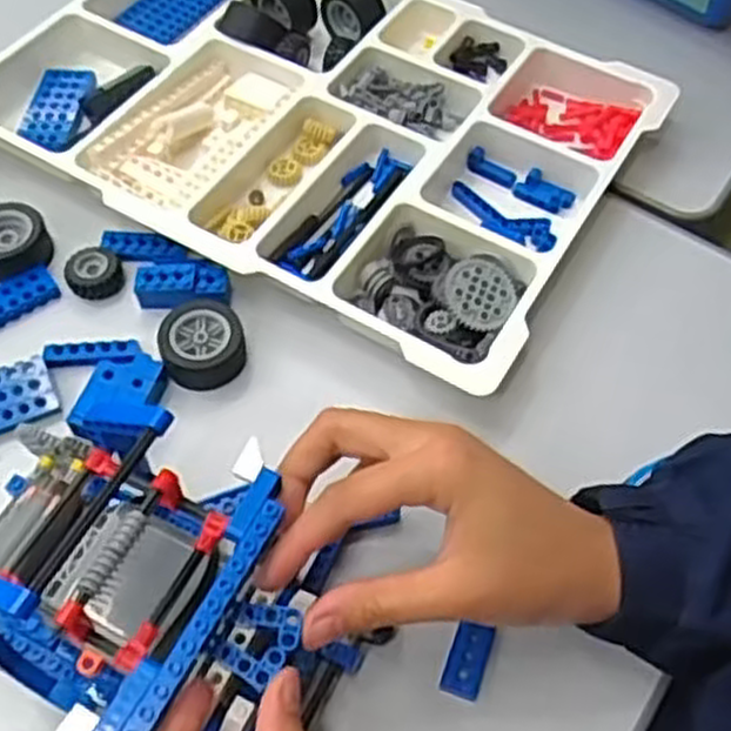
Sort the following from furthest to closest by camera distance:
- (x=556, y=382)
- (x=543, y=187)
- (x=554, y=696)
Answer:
1. (x=543, y=187)
2. (x=556, y=382)
3. (x=554, y=696)

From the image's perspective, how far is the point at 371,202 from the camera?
0.526 m

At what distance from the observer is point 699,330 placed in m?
0.492

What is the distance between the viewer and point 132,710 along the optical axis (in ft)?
1.025

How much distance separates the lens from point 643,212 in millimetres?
531

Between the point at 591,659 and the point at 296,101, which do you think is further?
the point at 296,101

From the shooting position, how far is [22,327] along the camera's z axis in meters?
0.489

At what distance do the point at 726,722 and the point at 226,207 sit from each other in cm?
36.2

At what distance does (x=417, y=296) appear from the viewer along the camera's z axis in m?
0.493

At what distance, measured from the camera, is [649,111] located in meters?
0.544

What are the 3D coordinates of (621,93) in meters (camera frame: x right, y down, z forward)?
(0.163, -0.173, 0.563)

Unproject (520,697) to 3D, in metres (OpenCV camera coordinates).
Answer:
(0.066, 0.140, 0.391)

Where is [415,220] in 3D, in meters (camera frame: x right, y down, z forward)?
(0.028, -0.082, 0.508)

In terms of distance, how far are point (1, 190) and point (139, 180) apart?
3.40 inches

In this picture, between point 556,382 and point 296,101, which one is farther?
point 296,101

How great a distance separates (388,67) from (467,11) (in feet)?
0.225

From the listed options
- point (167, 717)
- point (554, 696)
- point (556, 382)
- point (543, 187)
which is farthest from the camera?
point (543, 187)

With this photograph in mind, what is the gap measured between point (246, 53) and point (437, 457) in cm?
34.3

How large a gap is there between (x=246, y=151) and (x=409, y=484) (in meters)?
0.268

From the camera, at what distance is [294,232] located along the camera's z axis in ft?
1.670

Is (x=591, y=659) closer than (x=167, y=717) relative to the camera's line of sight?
No

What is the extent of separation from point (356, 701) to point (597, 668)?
10.3 cm

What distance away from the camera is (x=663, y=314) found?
493 mm
